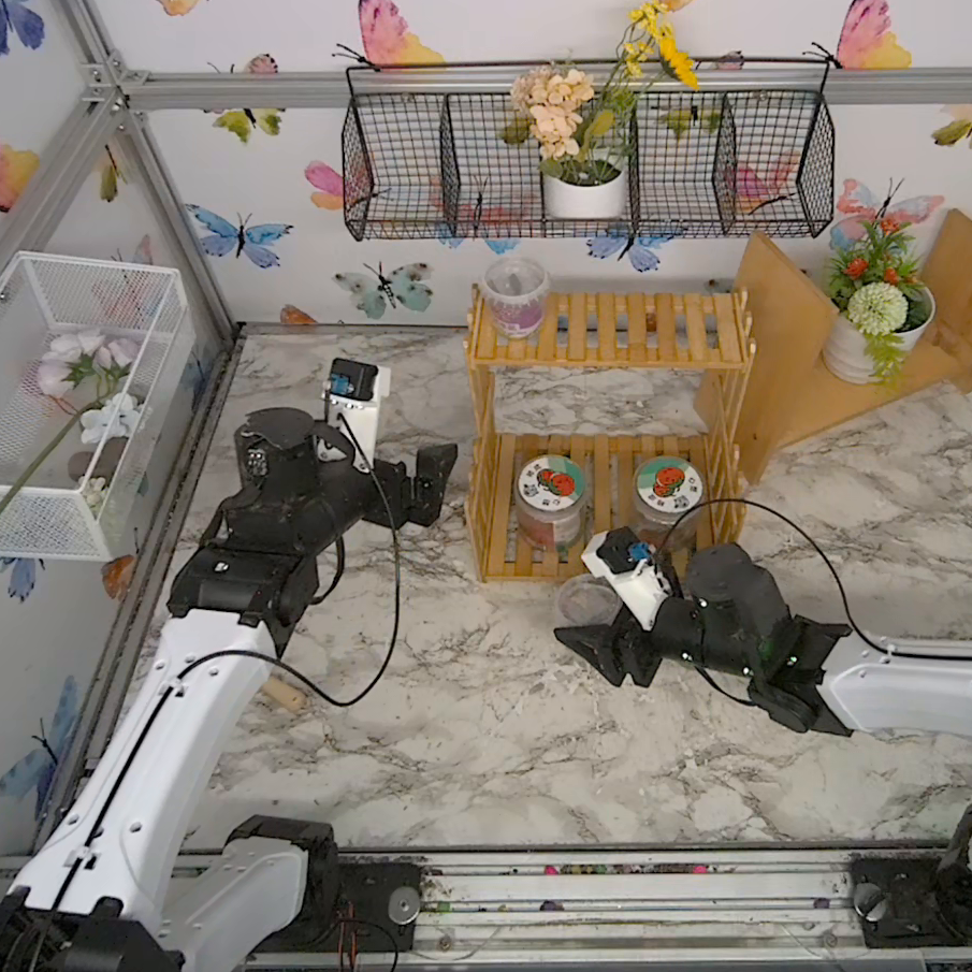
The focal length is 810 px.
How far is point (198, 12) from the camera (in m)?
0.902
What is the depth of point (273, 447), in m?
0.568
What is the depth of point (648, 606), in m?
0.746
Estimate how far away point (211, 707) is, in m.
0.484
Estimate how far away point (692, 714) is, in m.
0.873
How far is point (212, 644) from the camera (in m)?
0.510
